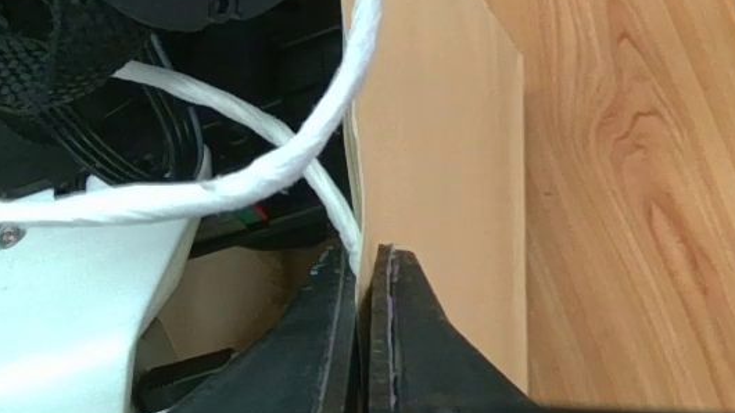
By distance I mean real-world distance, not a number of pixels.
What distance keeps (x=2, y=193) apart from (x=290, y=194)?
2.52 inches

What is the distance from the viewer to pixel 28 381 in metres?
0.156

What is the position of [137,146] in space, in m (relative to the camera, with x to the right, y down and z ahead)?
(-0.047, -0.012, 0.181)

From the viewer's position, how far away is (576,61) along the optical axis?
1.421 feet

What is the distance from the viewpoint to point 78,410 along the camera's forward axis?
0.498 feet

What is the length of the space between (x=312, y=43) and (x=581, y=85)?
0.862 ft

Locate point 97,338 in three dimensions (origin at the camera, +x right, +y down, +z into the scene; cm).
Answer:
(-4.7, 2.3, 15.6)

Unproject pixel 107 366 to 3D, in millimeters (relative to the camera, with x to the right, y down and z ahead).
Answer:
(-44, 27, 152)

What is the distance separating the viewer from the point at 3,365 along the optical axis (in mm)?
160

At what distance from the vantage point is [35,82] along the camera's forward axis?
0.117 m

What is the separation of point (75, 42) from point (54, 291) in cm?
7.5

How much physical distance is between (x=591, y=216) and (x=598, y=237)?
0.010m

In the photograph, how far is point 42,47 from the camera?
11.4 centimetres

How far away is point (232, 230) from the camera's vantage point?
7.53 inches

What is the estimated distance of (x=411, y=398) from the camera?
8.5cm

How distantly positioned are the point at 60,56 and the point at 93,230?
0.074 meters

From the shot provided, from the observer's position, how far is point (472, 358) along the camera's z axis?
0.318 feet
